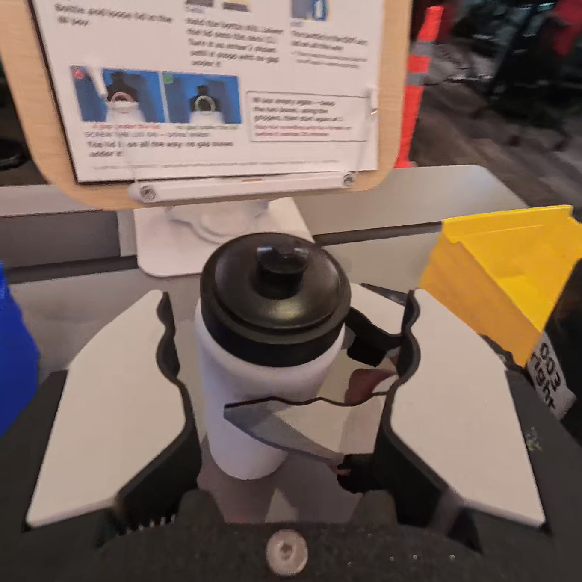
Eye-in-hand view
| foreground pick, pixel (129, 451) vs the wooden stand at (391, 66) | pixel (129, 451) |
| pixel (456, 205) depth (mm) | 610 |
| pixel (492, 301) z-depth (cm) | 34.1 |
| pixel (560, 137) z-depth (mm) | 2785 |
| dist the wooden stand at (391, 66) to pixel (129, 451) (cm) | 40.8 |
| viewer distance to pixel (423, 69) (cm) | 169.9 |
